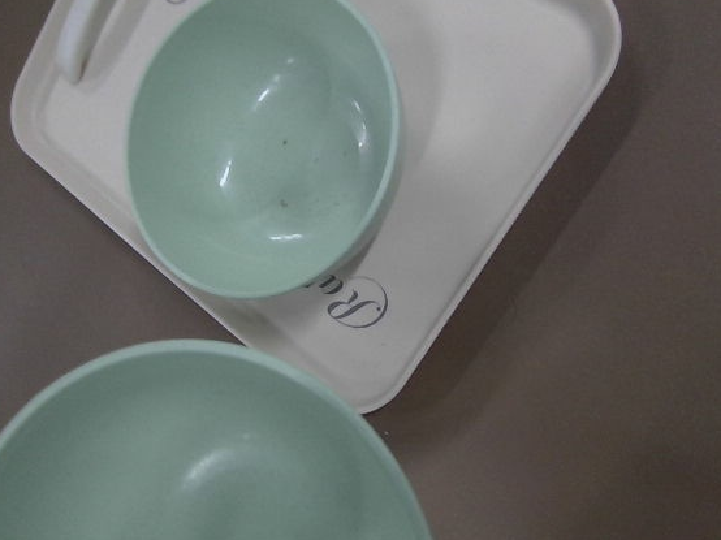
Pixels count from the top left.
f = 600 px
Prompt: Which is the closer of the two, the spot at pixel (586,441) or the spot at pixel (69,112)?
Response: the spot at pixel (586,441)

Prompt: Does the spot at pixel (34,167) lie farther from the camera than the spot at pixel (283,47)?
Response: yes

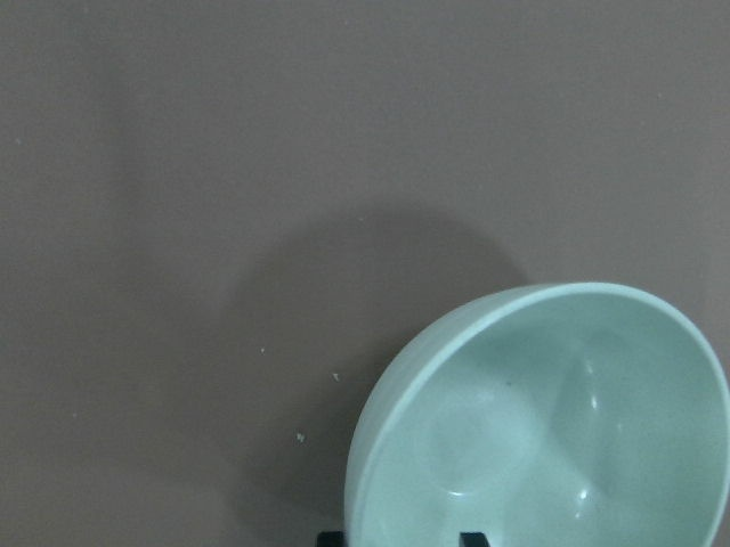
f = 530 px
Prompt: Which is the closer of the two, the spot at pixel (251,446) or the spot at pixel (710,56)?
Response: the spot at pixel (251,446)

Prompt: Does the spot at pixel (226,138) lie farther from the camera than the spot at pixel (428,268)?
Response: no

